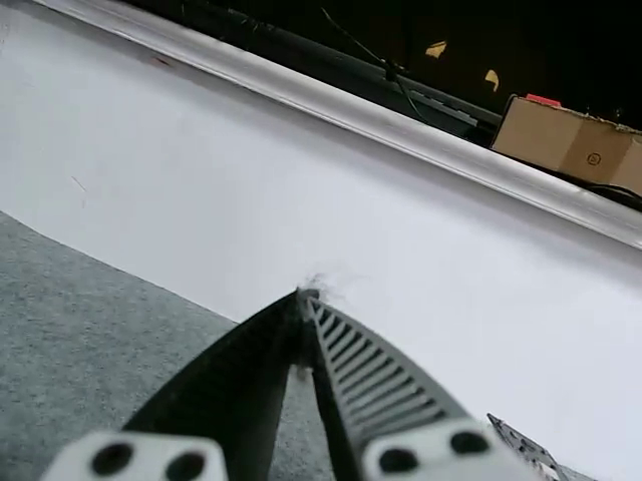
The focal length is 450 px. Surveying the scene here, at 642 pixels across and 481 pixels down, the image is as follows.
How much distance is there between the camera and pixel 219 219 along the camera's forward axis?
47.2 cm

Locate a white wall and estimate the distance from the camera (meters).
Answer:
[302, 170], 0.449 meters

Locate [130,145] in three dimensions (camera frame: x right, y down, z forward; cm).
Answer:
(-19.6, -10.0, 46.8)

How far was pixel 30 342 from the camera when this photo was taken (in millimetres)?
333

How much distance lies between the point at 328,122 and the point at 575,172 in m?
0.24

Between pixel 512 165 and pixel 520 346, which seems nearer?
pixel 512 165

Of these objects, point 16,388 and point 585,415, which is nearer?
point 16,388

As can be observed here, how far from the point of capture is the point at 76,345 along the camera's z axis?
351 mm

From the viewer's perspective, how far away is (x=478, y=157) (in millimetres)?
416

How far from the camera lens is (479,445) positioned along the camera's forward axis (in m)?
0.07

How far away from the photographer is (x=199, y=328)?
0.44 meters

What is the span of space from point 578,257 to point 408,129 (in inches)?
8.04

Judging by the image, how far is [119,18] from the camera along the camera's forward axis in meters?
0.43

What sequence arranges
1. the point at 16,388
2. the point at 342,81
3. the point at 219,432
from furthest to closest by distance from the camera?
the point at 342,81 > the point at 16,388 > the point at 219,432

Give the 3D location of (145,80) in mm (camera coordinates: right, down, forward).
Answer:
(-173, -161, 451)

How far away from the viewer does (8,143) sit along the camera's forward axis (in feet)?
1.60

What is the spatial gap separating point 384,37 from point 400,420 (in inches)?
18.78

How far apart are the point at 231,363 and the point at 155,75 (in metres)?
0.42
